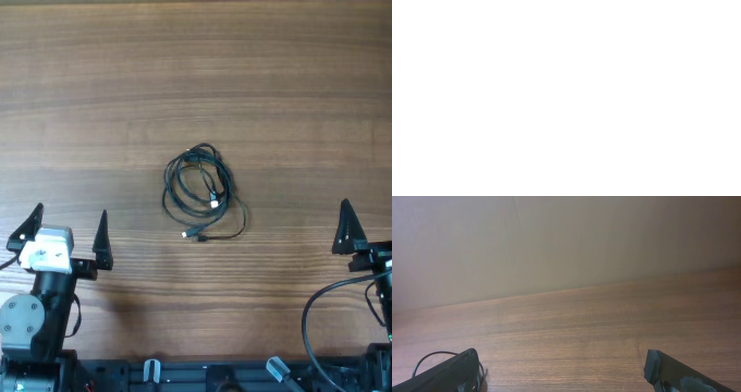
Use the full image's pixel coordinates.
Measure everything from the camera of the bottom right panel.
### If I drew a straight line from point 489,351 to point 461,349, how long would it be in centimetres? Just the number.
9

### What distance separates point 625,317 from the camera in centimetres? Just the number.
42

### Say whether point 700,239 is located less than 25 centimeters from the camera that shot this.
Nope

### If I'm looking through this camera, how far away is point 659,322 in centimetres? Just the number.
38

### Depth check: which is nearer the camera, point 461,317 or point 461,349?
point 461,349

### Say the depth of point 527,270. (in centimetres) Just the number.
64

